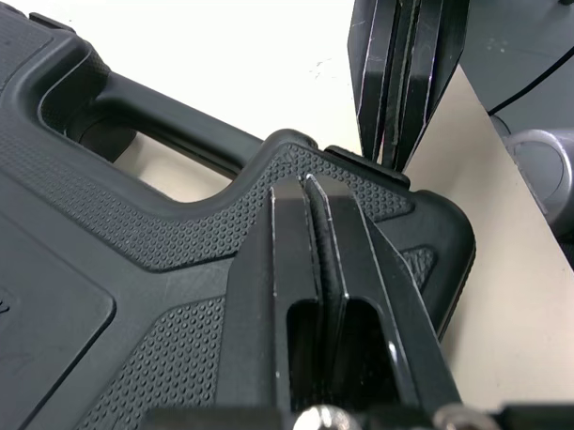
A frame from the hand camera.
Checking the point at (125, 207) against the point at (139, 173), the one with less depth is the point at (125, 207).
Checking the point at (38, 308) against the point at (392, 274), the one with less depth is the point at (392, 274).
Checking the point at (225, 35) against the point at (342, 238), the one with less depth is the point at (342, 238).
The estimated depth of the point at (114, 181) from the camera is 11 cm.
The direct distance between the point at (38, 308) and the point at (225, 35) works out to 23 cm.
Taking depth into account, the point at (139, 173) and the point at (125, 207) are 8 cm apart.
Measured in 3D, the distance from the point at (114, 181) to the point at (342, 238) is 8 cm.
